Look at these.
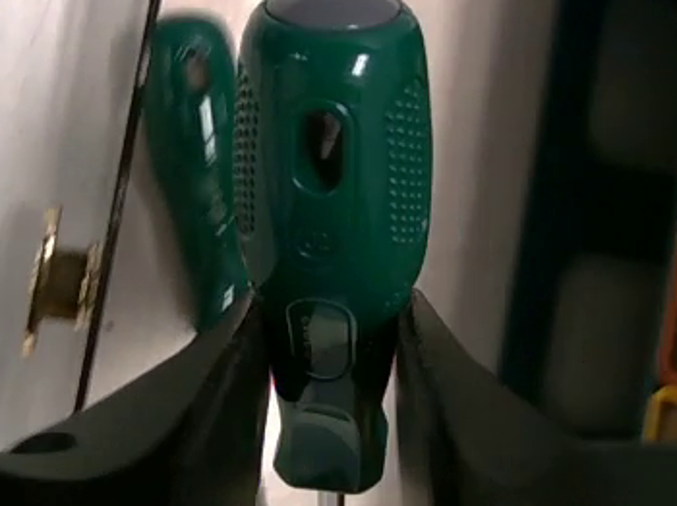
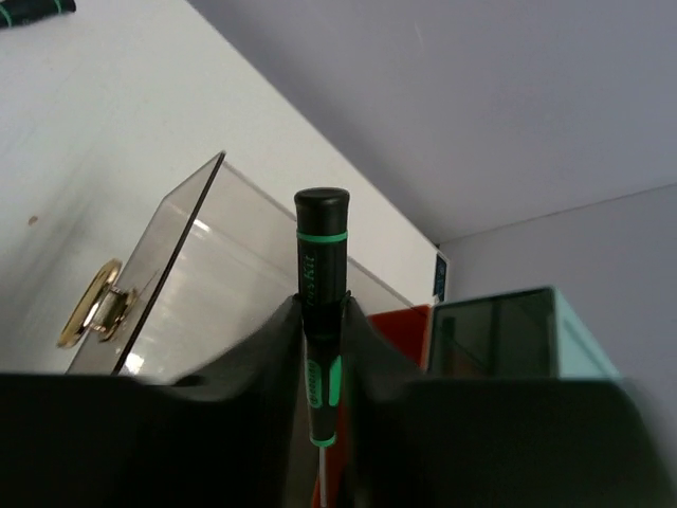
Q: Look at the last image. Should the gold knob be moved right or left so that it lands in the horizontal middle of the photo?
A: right
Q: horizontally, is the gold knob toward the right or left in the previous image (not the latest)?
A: left
